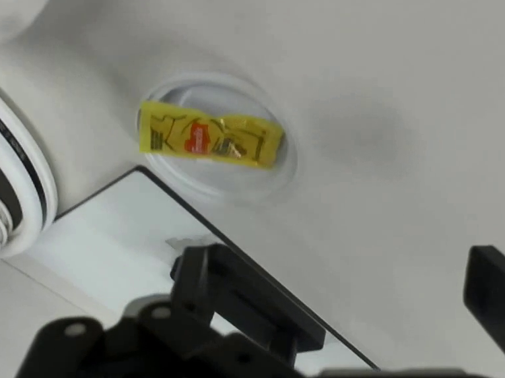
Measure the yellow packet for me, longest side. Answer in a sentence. I'd put the yellow packet at 67 millimeters.
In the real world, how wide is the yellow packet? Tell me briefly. Probably around 20 millimeters.
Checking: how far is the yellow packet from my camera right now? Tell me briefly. Depth: 223 millimeters.
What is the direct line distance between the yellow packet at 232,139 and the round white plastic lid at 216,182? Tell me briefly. Around 86 millimeters.
